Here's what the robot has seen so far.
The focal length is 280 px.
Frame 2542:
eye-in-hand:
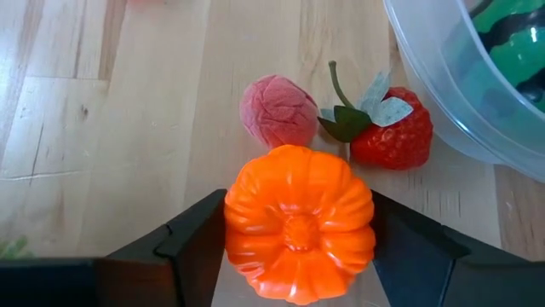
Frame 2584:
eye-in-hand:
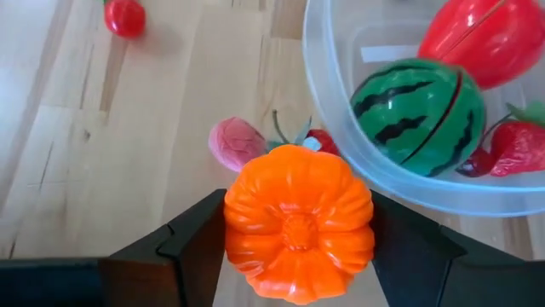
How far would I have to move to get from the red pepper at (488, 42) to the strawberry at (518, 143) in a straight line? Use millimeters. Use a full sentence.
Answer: The distance from the red pepper at (488, 42) to the strawberry at (518, 143) is 60 millimetres.
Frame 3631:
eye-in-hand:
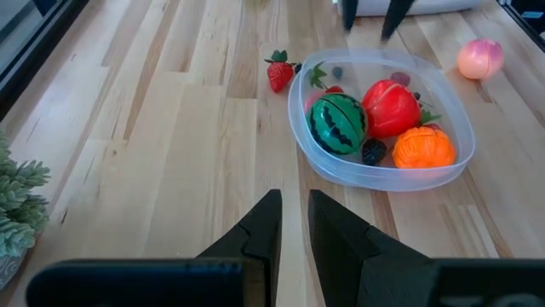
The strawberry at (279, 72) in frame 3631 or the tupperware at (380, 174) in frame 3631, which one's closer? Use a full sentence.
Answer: Measured from the camera, the closer of the tupperware at (380, 174) in frame 3631 and the strawberry at (279, 72) in frame 3631 is the tupperware.
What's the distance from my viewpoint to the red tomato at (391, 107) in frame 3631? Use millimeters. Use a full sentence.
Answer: The red tomato at (391, 107) in frame 3631 appears at a camera distance of 254 millimetres.
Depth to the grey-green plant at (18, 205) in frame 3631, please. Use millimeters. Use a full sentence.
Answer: The scene depth at the grey-green plant at (18, 205) in frame 3631 is 170 millimetres.
